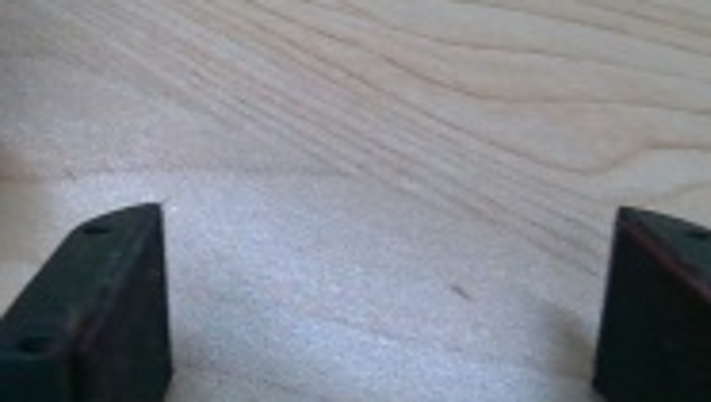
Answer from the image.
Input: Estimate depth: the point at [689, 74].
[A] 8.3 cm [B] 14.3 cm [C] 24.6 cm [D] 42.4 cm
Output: [B]
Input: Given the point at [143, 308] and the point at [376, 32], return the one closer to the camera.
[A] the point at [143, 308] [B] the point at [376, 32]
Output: [A]
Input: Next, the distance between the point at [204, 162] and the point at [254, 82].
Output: 1.7 cm
